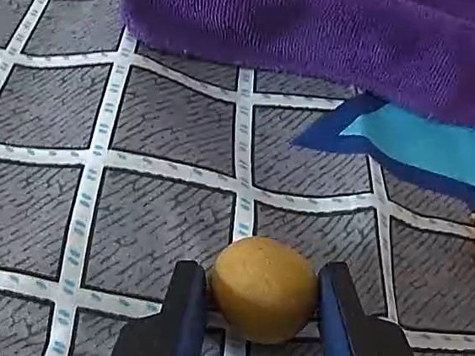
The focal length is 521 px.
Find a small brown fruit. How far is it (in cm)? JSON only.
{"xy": [265, 289], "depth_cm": 10.9}
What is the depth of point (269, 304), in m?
0.11
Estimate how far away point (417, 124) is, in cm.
18.1
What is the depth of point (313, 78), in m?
0.18
